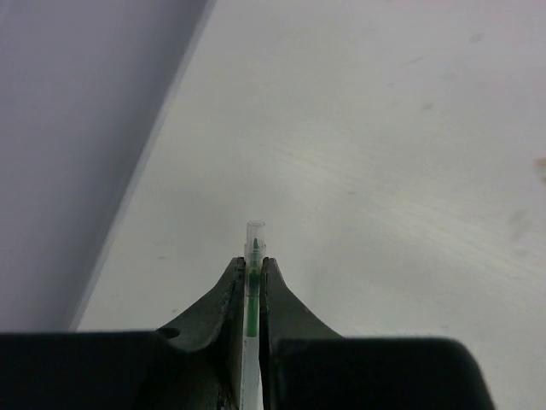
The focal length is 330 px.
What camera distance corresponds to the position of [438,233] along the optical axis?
9.92 inches

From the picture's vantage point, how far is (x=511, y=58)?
0.801 ft

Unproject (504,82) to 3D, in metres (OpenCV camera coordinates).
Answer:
(0.168, -0.093, 0.245)

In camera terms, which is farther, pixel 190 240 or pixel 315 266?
pixel 190 240

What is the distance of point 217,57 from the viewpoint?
286 millimetres

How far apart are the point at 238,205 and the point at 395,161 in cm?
13.1

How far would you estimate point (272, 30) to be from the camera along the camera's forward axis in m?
0.278

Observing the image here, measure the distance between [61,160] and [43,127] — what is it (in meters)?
0.031

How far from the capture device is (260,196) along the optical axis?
10.93 inches

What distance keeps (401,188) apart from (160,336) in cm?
25.0

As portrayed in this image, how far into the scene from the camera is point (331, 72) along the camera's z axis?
10.55 inches

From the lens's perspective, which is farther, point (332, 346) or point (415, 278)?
point (415, 278)

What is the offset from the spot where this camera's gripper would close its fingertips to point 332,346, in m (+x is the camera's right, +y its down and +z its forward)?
(0.014, -0.011, -0.116)

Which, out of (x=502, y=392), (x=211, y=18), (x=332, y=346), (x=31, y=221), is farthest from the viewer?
(x=211, y=18)

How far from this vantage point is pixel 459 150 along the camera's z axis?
25.0cm

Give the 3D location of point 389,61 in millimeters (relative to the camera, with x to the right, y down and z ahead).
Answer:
(88, -115, 260)

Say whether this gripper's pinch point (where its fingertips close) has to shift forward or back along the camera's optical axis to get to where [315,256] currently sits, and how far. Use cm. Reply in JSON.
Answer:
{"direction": "forward", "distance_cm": 12.1}

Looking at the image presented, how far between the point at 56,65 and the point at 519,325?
0.384 m

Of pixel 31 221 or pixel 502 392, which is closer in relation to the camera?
pixel 502 392

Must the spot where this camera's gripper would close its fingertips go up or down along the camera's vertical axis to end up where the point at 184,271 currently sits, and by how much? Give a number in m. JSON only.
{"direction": "down", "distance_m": 0.031}

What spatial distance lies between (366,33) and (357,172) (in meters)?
0.112

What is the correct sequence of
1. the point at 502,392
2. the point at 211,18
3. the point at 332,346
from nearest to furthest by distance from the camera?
the point at 332,346 < the point at 502,392 < the point at 211,18

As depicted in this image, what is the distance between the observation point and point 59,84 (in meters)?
0.241

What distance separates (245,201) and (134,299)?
0.137 meters

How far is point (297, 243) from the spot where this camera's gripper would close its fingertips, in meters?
0.126

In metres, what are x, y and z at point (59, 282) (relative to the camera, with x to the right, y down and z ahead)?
(-0.208, 0.071, 0.313)

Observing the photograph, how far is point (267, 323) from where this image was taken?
7.7 centimetres
